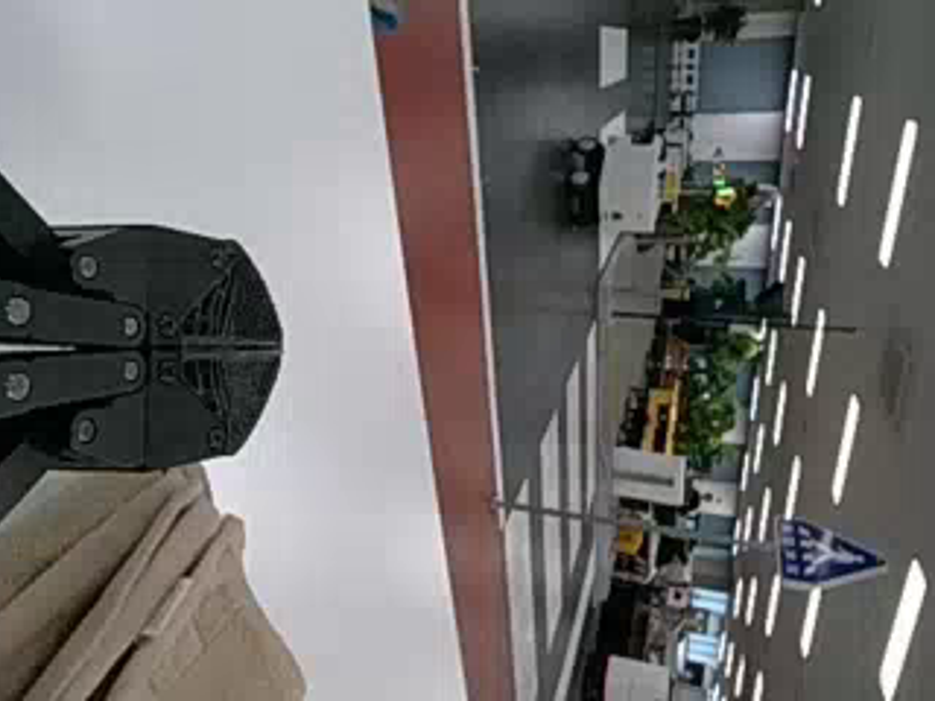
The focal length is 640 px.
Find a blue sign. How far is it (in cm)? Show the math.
Position in the image: (825, 562)
Edge pixels: (781, 554), (880, 554)
Apparent size = 880 - 781 = 99 px
Actual size: about 45.4 cm
Depth = focal length * actual size / apparent size = 640 * 45.4 / 99 = 293.5 cm
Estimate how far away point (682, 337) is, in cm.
1267.9
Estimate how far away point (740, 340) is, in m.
12.36
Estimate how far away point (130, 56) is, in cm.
29.3
